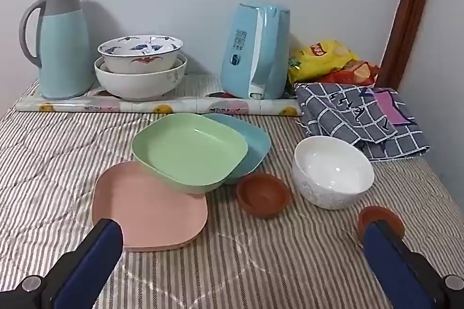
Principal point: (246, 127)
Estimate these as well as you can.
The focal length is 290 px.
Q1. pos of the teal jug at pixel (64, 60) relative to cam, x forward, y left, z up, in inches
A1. (19.1, 14.2, 6.3)

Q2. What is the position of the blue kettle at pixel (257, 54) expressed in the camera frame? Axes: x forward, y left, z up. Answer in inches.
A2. (21.1, -1.0, 6.4)

